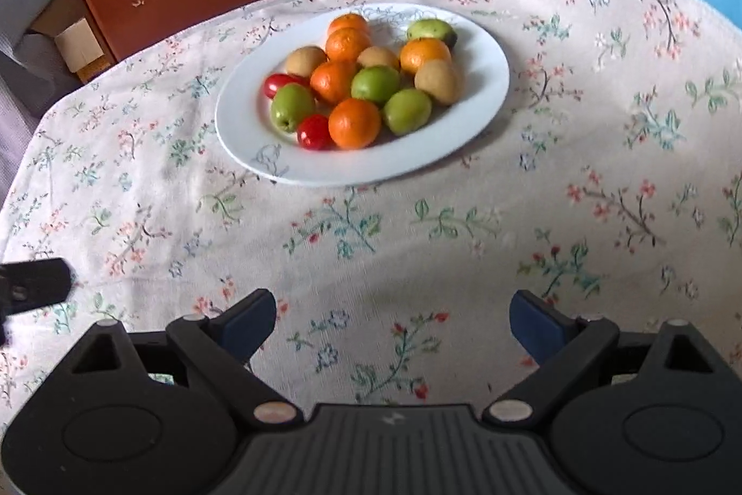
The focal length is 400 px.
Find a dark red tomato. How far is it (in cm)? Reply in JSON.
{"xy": [312, 133], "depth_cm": 22.1}
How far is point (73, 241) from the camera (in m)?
0.226
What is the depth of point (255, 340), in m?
0.109
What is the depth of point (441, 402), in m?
0.143
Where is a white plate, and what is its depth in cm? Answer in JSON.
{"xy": [249, 138], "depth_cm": 23.8}
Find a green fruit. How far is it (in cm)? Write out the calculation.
Position in the image: (408, 109)
Opposite edges: (386, 125), (428, 96)
Apparent span = √((428 - 386)² + (125 - 96)²) = 51 px
Real span ≈ 2.9 cm
Distance = focal length × real span / apparent span = 400 × 2.9 / 51 = 22.7 cm
